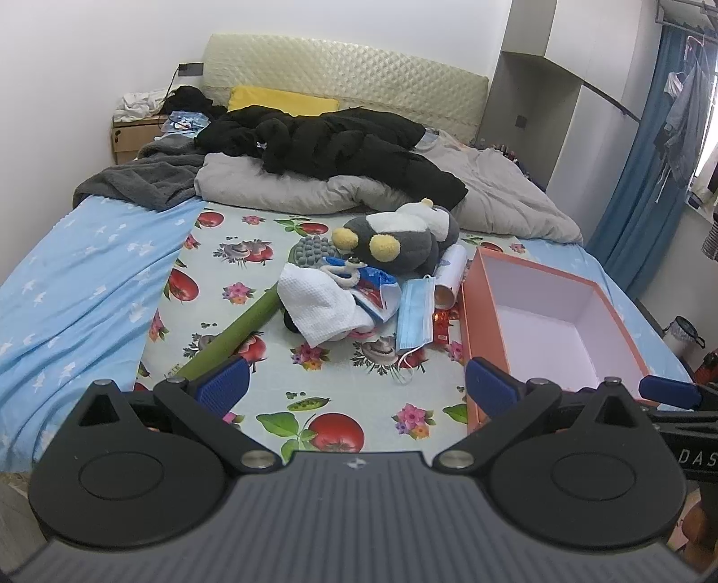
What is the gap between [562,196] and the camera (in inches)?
78.91

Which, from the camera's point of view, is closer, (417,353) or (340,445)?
(340,445)

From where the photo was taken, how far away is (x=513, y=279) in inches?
25.17

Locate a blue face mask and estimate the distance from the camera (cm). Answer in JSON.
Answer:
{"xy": [414, 315], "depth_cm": 56.6}

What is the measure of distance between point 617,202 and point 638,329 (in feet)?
6.435

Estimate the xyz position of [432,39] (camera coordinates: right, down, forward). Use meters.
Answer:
(0.481, -1.582, 1.729)

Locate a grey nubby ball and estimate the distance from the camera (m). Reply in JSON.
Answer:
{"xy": [312, 250], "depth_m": 0.638}

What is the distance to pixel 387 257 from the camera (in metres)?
0.607

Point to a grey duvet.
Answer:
[494, 197]

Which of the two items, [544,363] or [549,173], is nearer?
[544,363]

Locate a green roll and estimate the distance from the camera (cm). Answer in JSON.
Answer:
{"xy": [229, 334], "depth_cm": 45.6}

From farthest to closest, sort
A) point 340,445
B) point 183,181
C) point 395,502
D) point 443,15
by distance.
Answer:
point 443,15, point 183,181, point 340,445, point 395,502

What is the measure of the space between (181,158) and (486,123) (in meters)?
1.996

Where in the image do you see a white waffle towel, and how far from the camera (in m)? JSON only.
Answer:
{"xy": [321, 310], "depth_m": 0.476}

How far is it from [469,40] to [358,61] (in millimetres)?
797

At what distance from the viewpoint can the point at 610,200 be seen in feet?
6.775

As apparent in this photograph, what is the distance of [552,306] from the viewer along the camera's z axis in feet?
2.157

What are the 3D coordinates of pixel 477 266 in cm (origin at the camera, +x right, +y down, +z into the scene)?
(22.0, -2.8, 59.5)

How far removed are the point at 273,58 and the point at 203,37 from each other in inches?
20.44

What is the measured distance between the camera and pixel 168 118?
56.73 inches

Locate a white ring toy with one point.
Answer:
[342, 271]

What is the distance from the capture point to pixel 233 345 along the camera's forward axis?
0.454 m

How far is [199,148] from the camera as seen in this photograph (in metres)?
1.015
